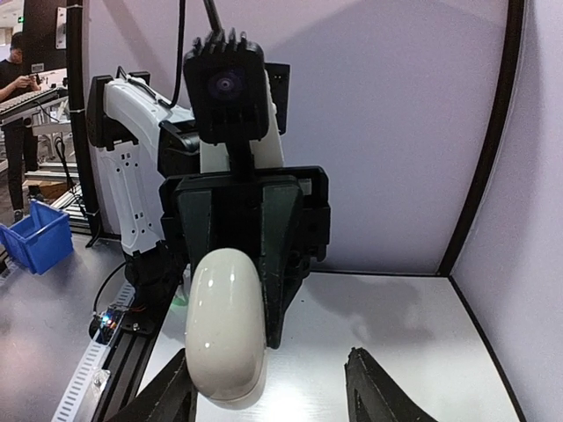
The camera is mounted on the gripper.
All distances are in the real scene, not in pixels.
How far off is the point at (499, 102) from the point at (43, 150)? A rough figure will do.
157 in
Depth reading at the point at (289, 140)? A rough figure will do.
25 in
Is it the point at (149, 119) or the point at (96, 187) that's closer to the camera?
The point at (149, 119)
Calculate the distance from the point at (96, 187) to the point at (289, 140). A rough figure will do.
21 in
How much more depth does the point at (43, 150) have than the point at (499, 102)? A rough figure will do.
89 in
For the point at (164, 124) and the point at (349, 265), whose distance to the camera is larger?
The point at (349, 265)
Give an estimate of the distance between the point at (349, 265) and the point at (149, 119). A rough figure will do.
25 in
